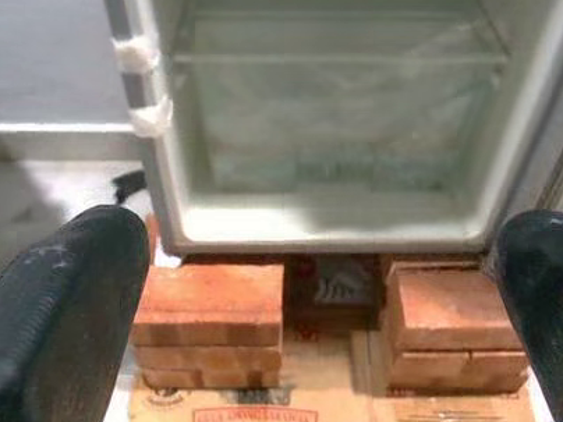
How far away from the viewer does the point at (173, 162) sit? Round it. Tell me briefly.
About 67 centimeters.
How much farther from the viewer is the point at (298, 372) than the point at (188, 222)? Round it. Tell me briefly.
By about 12 centimeters.
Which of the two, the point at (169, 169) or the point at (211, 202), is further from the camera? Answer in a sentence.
The point at (211, 202) is further away.
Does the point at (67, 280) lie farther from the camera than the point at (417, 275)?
nope
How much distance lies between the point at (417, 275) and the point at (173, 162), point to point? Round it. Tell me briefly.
Straight line: 36 centimeters.
